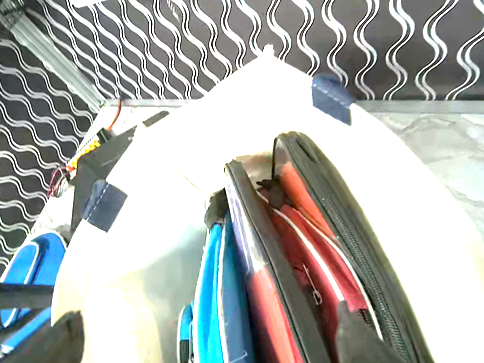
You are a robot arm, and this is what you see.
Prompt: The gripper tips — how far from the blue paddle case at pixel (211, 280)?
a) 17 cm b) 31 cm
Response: a

